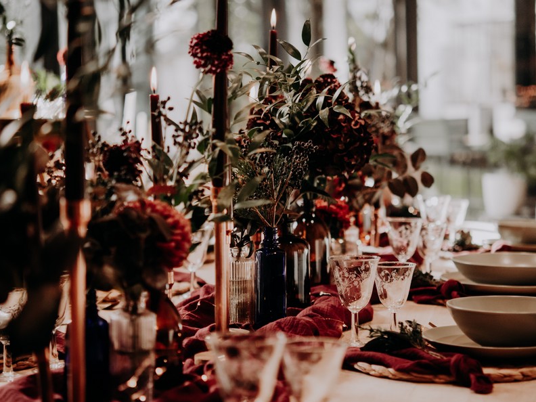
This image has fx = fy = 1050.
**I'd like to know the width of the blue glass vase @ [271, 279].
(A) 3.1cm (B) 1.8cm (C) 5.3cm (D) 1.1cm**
C

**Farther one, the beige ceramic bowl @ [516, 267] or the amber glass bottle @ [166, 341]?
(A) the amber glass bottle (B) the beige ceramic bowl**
B

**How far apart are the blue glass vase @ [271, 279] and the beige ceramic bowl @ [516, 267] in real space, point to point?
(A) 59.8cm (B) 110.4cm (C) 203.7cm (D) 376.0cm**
A

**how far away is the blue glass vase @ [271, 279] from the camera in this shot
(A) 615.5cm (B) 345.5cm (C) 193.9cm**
C

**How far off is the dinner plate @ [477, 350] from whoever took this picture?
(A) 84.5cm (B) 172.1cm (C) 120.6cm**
B

